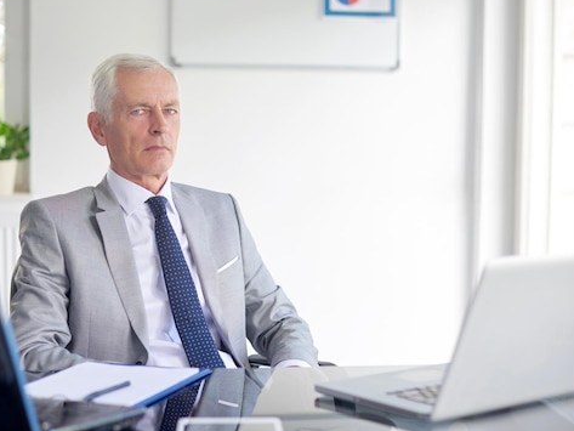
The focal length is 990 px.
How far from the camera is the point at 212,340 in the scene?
90.9 inches

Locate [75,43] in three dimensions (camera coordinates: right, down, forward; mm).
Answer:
(-850, -693, 3978)

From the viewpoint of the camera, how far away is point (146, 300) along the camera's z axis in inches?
93.4

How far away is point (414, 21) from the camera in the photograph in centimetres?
408

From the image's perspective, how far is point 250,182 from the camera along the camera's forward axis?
4.08 meters

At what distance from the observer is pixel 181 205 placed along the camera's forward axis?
2524 millimetres

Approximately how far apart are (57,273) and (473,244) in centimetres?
227

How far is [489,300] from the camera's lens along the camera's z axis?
1395mm

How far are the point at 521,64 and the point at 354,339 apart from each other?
1.31m

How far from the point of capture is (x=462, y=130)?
413cm

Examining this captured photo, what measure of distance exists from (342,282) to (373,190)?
0.40 m

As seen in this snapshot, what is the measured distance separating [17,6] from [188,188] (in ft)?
6.35

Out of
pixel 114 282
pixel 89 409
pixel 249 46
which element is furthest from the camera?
pixel 249 46

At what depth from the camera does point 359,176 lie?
4.11 metres

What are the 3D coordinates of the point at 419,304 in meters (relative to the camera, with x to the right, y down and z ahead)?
(0.55, 0.37, 4.16)

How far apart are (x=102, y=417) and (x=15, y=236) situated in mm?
2665

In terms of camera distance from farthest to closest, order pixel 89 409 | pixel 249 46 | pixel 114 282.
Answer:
pixel 249 46
pixel 114 282
pixel 89 409

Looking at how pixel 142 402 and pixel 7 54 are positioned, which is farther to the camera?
pixel 7 54

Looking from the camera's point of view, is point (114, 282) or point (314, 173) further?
point (314, 173)

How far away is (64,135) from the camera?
3.99 m

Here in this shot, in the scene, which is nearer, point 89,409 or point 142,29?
point 89,409

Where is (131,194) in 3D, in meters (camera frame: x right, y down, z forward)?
(-0.39, -0.05, 2.46)

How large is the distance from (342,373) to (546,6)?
2522 millimetres
